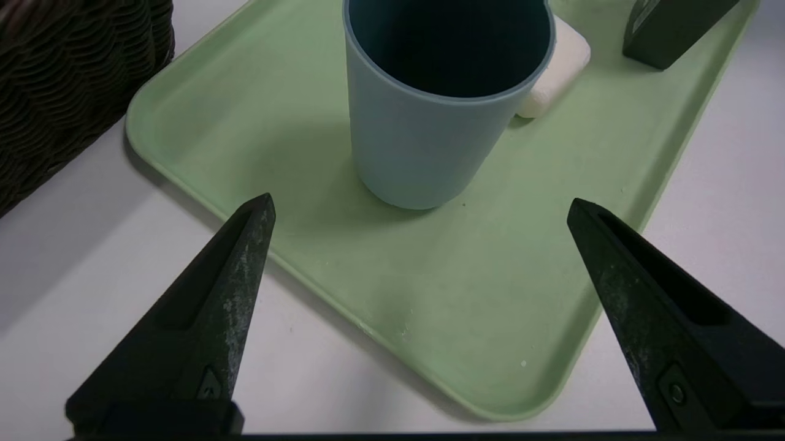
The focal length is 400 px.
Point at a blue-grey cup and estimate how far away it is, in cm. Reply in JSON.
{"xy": [448, 57], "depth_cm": 18.5}
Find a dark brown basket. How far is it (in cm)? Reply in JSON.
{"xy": [86, 48], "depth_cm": 16.6}
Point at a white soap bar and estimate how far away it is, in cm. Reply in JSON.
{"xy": [571, 57], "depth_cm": 23.1}
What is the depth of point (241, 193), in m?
0.216
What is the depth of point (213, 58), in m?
0.242
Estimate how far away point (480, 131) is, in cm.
13.9
